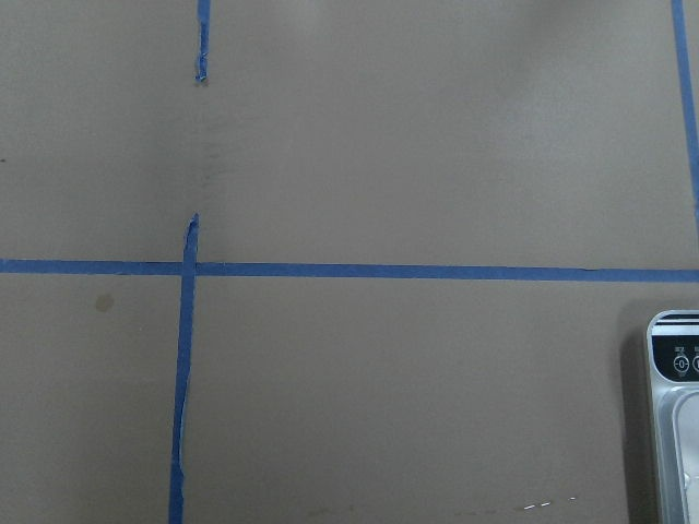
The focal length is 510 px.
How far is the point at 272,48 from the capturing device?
40.7cm

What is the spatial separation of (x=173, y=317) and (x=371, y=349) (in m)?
0.148

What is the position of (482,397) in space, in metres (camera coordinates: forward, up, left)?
(0.375, -0.098, -0.097)

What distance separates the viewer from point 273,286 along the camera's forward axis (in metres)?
0.379

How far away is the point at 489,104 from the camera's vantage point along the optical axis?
410mm

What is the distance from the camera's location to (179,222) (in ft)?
1.255

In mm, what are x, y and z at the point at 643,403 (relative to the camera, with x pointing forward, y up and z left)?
(380, -104, -220)

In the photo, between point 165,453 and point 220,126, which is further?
point 220,126

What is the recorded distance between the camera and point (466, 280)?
388 mm

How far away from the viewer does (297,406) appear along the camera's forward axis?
36.7 centimetres

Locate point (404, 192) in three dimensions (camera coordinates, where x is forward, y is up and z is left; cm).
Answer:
(39.5, 5.6, -4.2)

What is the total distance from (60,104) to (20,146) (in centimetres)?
4.4

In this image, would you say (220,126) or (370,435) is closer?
(370,435)

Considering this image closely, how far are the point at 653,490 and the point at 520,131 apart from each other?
0.947 ft

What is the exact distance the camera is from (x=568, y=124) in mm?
410

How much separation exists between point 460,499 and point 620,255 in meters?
0.222

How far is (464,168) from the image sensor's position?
0.400 metres

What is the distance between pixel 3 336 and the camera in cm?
36.4

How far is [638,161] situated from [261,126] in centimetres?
30.3

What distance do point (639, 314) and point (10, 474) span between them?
473mm

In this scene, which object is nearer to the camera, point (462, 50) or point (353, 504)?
point (353, 504)
